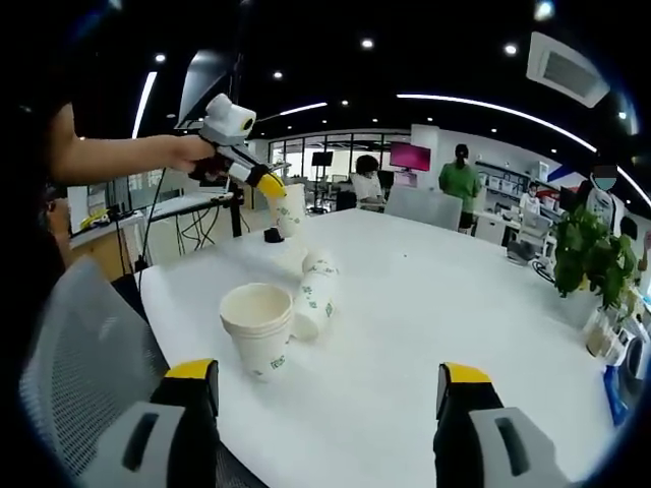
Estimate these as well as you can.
| the point at (279, 205) range from camera | 32.9 centimeters |
| deeper of the point at (440, 162) and the point at (374, 390) | the point at (440, 162) |
| farther one between the point at (371, 406) and the point at (492, 162) | the point at (492, 162) |
| the point at (285, 398) distance from the point at (279, 205) | 27.0 centimeters |
